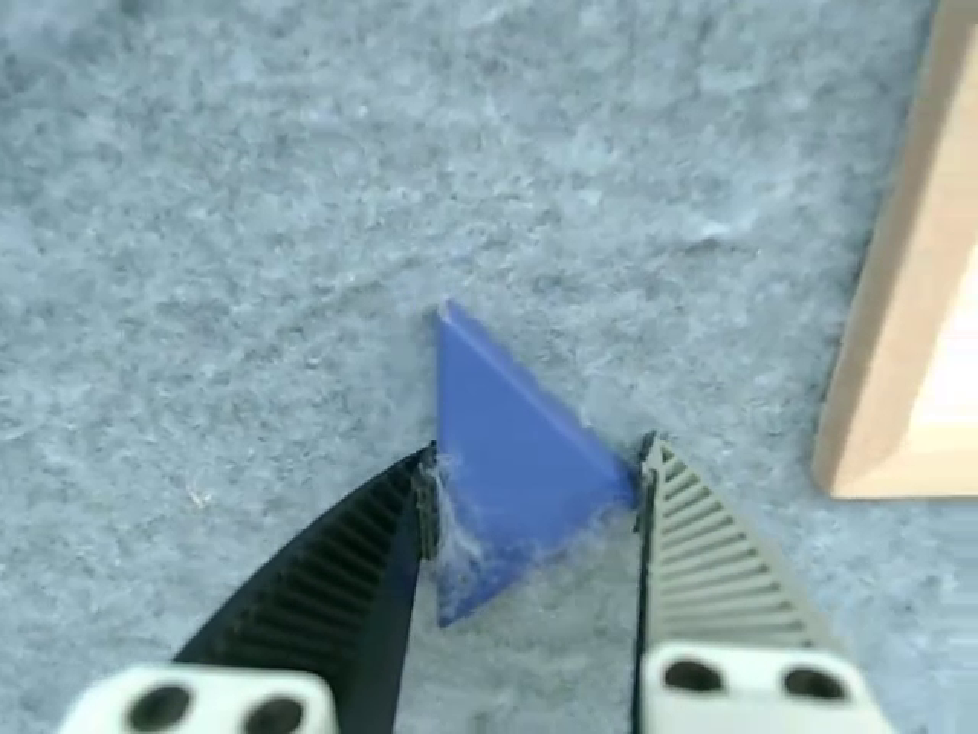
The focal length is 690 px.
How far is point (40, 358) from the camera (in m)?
0.111
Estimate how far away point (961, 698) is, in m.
0.156
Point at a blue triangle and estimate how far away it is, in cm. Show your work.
Position in the image: (497, 442)
Edges: (436, 463), (625, 463)
Apparent size = 625 - 436 = 189 px
Physical size ≈ 3.2 cm
Depth = focal length * physical size / apparent size = 690 * 3.2 / 189 = 11.7 cm
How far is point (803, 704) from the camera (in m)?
0.071
